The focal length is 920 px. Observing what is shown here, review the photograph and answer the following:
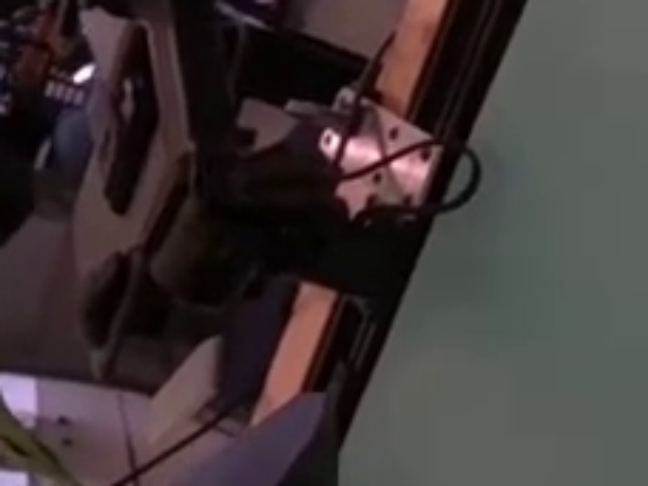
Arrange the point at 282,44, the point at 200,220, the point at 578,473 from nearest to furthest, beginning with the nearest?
the point at 578,473
the point at 200,220
the point at 282,44

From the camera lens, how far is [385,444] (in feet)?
1.76

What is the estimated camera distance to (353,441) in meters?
0.57

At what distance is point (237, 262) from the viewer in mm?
527

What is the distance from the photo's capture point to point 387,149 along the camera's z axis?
1.953ft

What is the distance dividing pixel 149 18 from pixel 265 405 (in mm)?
309

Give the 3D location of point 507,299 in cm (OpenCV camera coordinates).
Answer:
(9.3, 2.9, 46.1)

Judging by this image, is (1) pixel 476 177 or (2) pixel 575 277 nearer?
(2) pixel 575 277

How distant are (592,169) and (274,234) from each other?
7.42 inches

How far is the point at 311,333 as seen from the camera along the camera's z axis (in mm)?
692

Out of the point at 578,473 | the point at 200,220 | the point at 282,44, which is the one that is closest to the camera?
the point at 578,473

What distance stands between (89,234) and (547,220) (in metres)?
0.95

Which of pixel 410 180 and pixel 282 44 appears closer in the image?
pixel 410 180

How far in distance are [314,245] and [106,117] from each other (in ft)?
2.54

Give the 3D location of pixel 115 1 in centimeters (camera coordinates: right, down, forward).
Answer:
(-14.3, -16.8, 66.9)

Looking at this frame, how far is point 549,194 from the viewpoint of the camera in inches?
17.75

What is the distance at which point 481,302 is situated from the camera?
483 millimetres

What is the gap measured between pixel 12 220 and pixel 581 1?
29.4 cm

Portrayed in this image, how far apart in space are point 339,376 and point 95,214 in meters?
0.79

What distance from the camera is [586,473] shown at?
0.38 meters

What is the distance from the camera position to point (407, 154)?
1.843 ft

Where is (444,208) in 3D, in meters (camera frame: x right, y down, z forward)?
(0.071, -0.020, 0.534)

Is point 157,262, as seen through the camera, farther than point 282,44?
No
